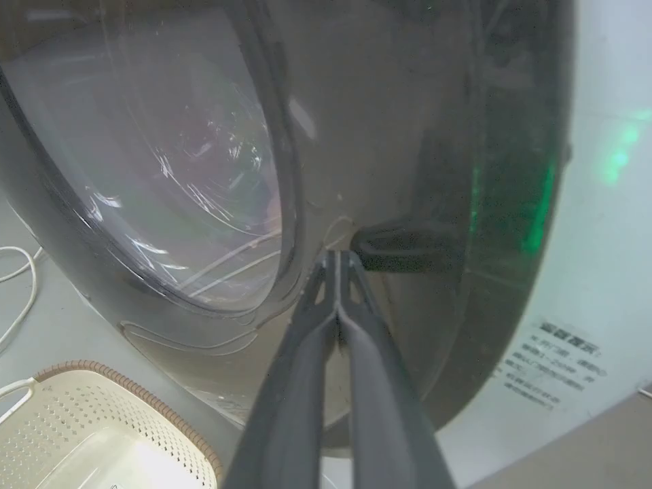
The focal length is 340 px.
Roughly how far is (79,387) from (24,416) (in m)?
0.06

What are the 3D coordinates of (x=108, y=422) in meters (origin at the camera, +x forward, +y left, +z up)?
(0.498, 0.330, -0.269)

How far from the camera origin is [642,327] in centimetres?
10.6

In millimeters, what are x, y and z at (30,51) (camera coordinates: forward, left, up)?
(262, 243, 158)

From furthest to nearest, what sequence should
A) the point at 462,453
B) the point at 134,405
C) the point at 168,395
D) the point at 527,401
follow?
1. the point at 168,395
2. the point at 134,405
3. the point at 462,453
4. the point at 527,401

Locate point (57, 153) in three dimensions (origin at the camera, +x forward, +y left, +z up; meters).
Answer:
(0.308, 0.253, 0.086)

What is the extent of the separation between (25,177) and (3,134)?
4.1 cm

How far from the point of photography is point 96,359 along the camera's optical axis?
1.910 feet

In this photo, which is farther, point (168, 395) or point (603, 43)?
point (168, 395)

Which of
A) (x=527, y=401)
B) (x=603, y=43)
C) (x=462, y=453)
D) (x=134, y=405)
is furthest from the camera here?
(x=134, y=405)

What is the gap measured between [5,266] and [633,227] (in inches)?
39.32

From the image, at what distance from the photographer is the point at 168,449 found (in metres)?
0.47

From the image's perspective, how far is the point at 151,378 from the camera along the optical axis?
0.56m

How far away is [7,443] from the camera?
39.4 centimetres

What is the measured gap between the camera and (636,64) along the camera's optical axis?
76mm

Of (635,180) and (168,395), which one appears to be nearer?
(635,180)

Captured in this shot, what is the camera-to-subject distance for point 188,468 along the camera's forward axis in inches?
18.00

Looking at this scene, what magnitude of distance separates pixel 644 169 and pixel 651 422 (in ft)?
2.76

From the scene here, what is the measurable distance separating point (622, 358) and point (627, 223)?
5.5cm

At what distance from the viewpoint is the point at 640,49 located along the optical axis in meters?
0.07

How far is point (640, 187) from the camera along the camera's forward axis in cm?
8.8

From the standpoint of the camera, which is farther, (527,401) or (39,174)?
(39,174)

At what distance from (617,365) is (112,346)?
27.96 inches
